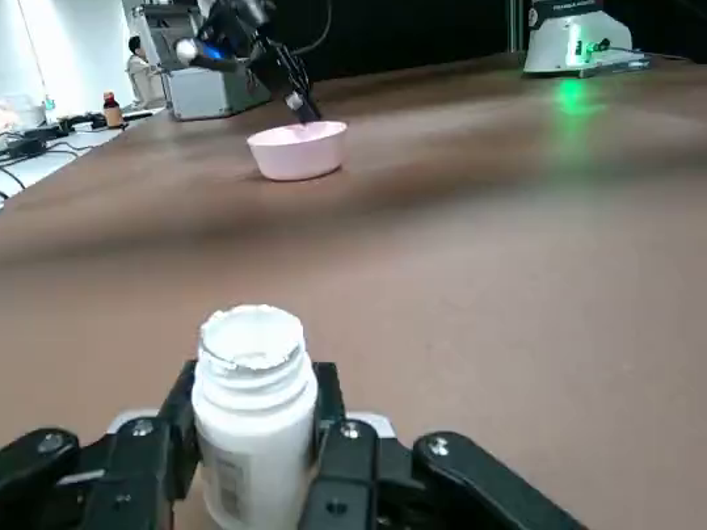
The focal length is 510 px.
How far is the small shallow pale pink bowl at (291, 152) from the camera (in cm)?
58.8
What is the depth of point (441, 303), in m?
0.292
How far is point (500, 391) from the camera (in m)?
0.218
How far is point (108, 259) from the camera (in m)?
0.442
